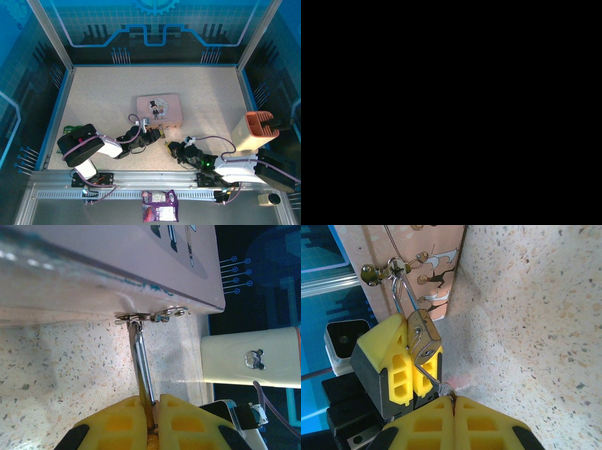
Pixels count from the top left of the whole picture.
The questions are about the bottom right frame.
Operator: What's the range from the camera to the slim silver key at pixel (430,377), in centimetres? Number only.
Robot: 12.5
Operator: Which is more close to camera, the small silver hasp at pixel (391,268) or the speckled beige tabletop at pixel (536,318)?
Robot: speckled beige tabletop
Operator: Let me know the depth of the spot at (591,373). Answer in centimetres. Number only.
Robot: 8.7
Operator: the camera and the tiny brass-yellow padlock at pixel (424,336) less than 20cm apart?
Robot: yes
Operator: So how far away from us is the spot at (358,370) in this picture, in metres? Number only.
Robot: 0.133
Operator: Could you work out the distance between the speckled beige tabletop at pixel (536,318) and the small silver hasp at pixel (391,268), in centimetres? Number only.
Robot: 10.7
